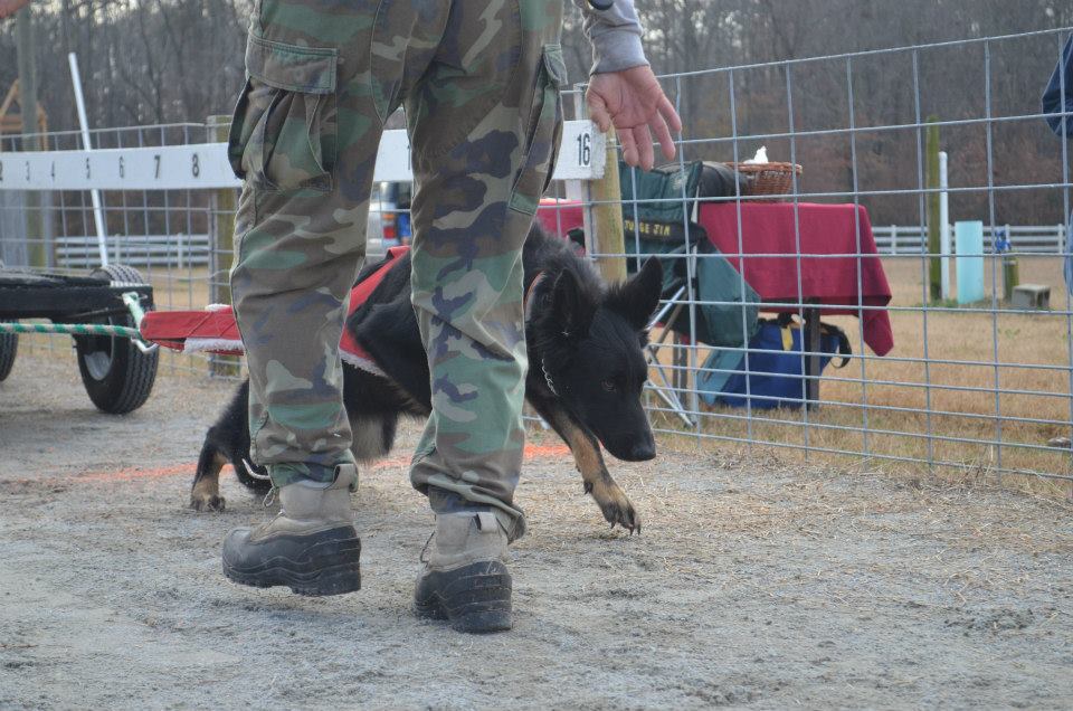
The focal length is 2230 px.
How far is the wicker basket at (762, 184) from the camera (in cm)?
1028.9
